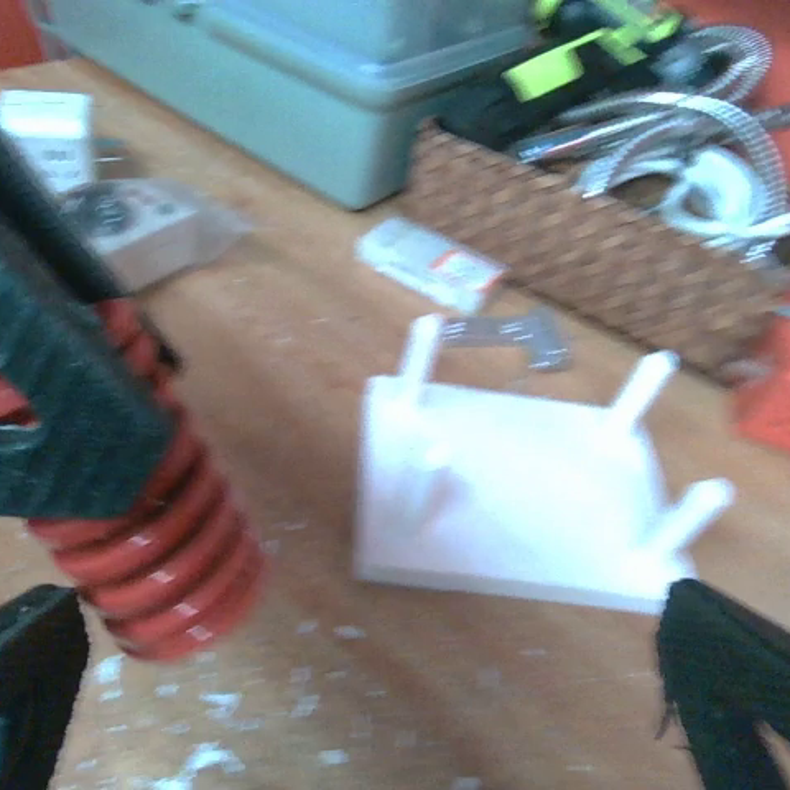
Input: Tell me how far into the scene the red spring @ (167,571) sits, measured from the camera.
Output: Its depth is about 9.3 centimeters.
Input: To point the jaws dead-on at the red spring @ (167,571), how much should they move horizontally and vertically in the gripper's frame?
Output: That's 3.0 centimeters left and 0.7 centimeters up.
